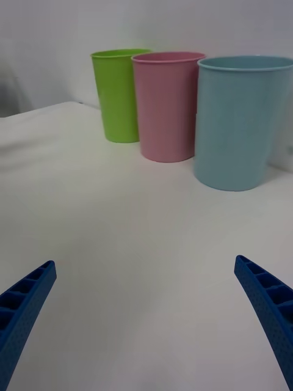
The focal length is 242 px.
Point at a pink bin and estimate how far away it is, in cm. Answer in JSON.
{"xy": [166, 106], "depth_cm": 50.6}
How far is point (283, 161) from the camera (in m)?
0.531
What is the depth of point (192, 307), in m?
0.289
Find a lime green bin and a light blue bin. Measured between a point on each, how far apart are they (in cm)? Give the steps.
Lime green bin: pixel (116, 95), depth ≈ 61.7 cm
Light blue bin: pixel (238, 123), depth ≈ 39.8 cm
Offset in the image plane ≈ 26.7 cm
Depth offset = 61.7 - 39.8 = 21.9 cm
Straight-line distance = √(offset in the image plane² + depth offset²) = √(26.7² + 21.9²) = 34.5 cm
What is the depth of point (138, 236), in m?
0.391
